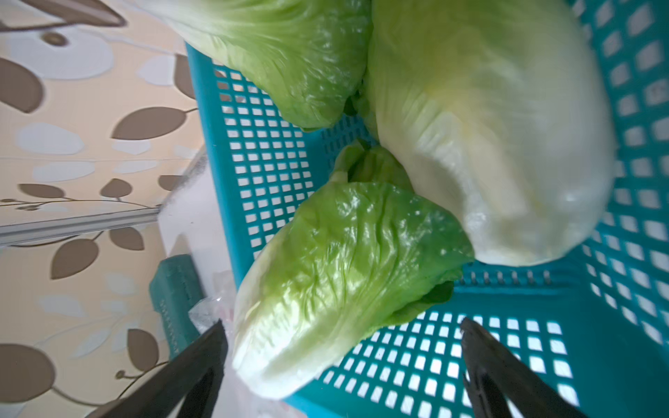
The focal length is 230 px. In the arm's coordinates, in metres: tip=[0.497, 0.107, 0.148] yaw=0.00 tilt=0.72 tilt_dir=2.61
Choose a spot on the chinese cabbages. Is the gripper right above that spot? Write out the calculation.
Chinese cabbages: pixel (344, 268)
Where the gripper would land: (368, 313)
Error right in the picture ≈ -0.009 m
Error up in the picture ≈ 0.022 m
Picture right, in the arm's axes = (cos(yaw), sin(yaw)) = (cos(0.00), sin(0.00)) = (1.000, 0.000)
Picture up, in the arm's axes = (-sin(yaw), cos(yaw)) = (0.000, 1.000)
Move = error right * picture right + error up * picture up = -0.009 * (1.000, 0.000) + 0.022 * (0.000, 1.000) = (-0.009, 0.022) m
Target = tip + move = (0.497, 0.107) + (-0.009, 0.022) = (0.488, 0.129) m
Distance to move = sqrt((-0.009)^2 + 0.022^2) = 0.024 m
Lined up (within 0.02 m)? 0.024 >= 0.02, so no
